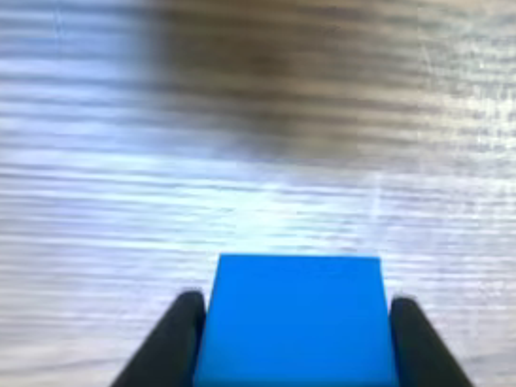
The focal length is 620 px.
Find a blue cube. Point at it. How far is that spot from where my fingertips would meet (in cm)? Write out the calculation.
Where the fingertips would meet: at (295, 332), depth: about 9.9 cm
Blue cube: at (293, 365), depth: about 7.7 cm
Ahead = object depth - fingertip depth = 7.7 - 9.9 = -2.2 cm
Right of the fingertips: about 0.0 cm
Down from the fingertips: about -0.3 cm
Distance = sqrt(ahead^2 + right^2 + down^2) = sqrt((-2.2)^2 + 0.0^2 + (-0.3)^2) = 2.2 cm
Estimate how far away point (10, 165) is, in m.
0.143
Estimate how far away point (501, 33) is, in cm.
13.0
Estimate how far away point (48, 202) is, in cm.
14.8
